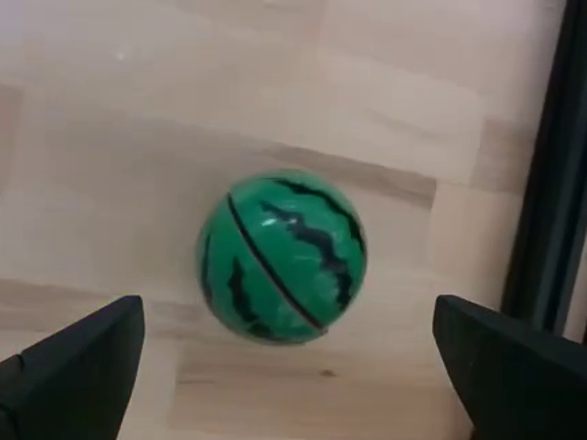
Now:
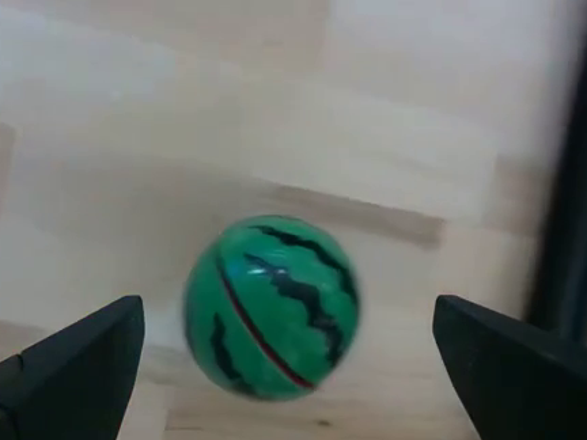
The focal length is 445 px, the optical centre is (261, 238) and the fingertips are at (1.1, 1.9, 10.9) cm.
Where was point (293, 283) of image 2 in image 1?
[307, 229]
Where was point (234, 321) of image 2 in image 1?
[252, 264]
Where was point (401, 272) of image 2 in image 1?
[397, 228]
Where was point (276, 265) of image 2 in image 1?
[290, 212]
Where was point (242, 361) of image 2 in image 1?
[259, 303]
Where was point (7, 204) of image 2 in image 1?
[16, 167]
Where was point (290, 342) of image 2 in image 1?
[304, 285]
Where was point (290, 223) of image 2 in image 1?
[299, 175]
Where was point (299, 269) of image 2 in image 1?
[312, 216]
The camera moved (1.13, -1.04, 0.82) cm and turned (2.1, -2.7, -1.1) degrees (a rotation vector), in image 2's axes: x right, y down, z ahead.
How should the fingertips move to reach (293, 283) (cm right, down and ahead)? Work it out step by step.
Match in image 1: (307, 229)
Lens distortion: small
Corrected for the turn = (307, 229) rotated by (-2.1, 2.7, 1.1) degrees = (328, 246)
Parallax in y = 246 − 283 = -37 px
Pixels from centre = 246 − 238 = 8 px
Depth = (focal length × move down − pixels from centre × move ahead) ÷ parallax = (445 × (-1.04) − 8 × 0.82) ÷ (-37) = (-462.8 − 6.56) ÷ (-37) = -469.36 ÷ (-37) = 12.7 cm
Right of the camera = (x − centre x) × depth ÷ focal length = (293 − 261) × 12.7 ÷ 445 = 0.9 cm
Down from the camera = (y − centre y) × depth ÷ focal length = (283 − 238) × 12.7 ÷ 445 = 1.3 cm
Offset = (right, down, depth) − fingertips = (0.9, 1.3, 12.7) − (1.1, 1.9, 10.9) = (-0.2, -0.6, 1.8) cm
Between the fingers? no
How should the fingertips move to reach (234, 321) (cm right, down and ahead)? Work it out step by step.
Match in image 1: (252, 264)
Lens distortion: small
Corrected for the turn = (252, 264) rotated by (-2.1, 2.7, 1.1) degrees = (272, 280)
Parallax in y = 280 − 321 = -41 px
Pixels from centre = 280 − 238 = 42 px
Depth = (focal length × move down − pixels from centre × move ahead) ÷ parallax = (445 × (-1.04) − 42 × 0.82) ÷ (-41) = (-462.8 − 34.44) ÷ (-41) = -497.24 ÷ (-41) = 12.1 cm
Right of the camera = (x − centre x) × depth ÷ focal length = (234 − 261) × 12.1 ÷ 445 = -0.7 cm
Down from the camera = (y − centre y) × depth ÷ focal length = (321 − 238) × 12.1 ÷ 445 = 2.3 cm
Offset = (right, down, depth) − fingertips = (-0.7, 2.3, 12.1) − (1.1, 1.9, 10.9) = (-1.8, 0.4, 1.2) cm
Between the fingers? maybe
